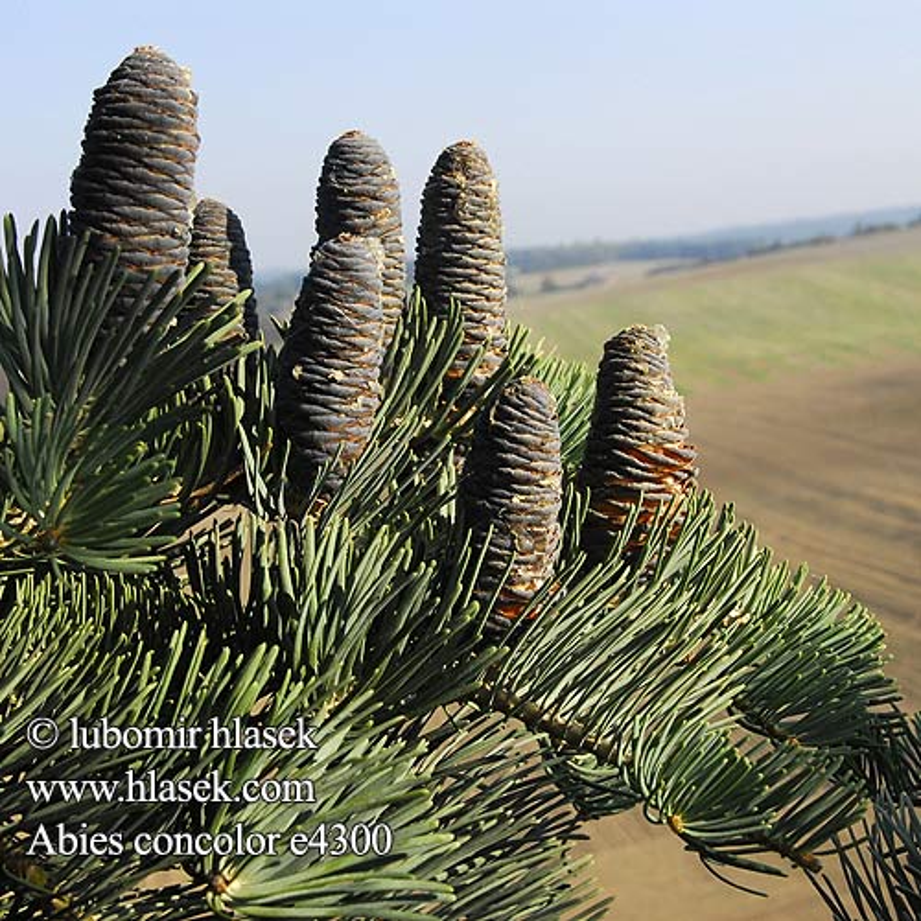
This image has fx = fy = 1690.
what's the real distance the upright fir cone at (332,360) to the brown cone at (516,496)
(in millimeters) Digits only.

86

how wide is the brown cone at (516,496), more than 77 millimeters?

no

To pick up the upright fir cone at (332,360), how wide is it across? (in millimeters) Digits only.

37

What length does the upright fir cone at (332,360) have? (in millimeters) Digits only.

96

Need the brown cone at (516,496)'s length. (in millimeters) Digits only.

88

what is distance of the brown cone at (516,496) to the camera
(in millimeters) Digits only.

600

